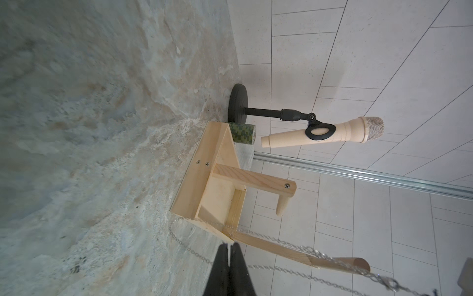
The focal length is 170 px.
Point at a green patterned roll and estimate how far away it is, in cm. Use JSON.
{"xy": [244, 132], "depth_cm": 32.8}
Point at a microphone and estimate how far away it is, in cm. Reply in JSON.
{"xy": [363, 128], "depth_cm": 31.6}
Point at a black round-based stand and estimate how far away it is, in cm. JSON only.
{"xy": [239, 97], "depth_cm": 36.4}
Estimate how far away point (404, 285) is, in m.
0.558
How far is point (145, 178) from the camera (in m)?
0.170
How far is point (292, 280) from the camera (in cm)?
60.4
